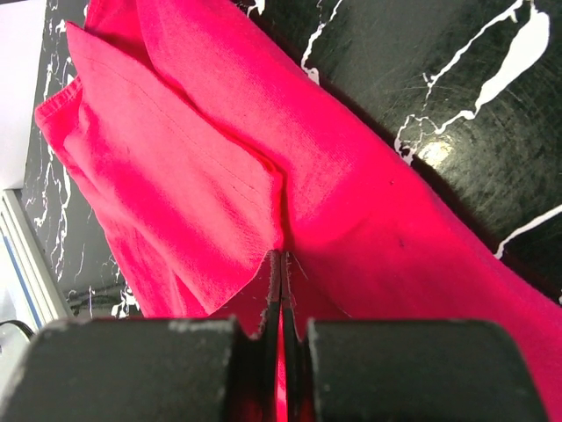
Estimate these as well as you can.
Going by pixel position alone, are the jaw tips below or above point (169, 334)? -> above
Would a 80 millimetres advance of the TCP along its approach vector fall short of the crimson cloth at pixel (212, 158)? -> no
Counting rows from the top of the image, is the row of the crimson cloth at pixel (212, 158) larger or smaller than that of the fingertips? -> smaller
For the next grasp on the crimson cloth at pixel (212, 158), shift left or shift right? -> left
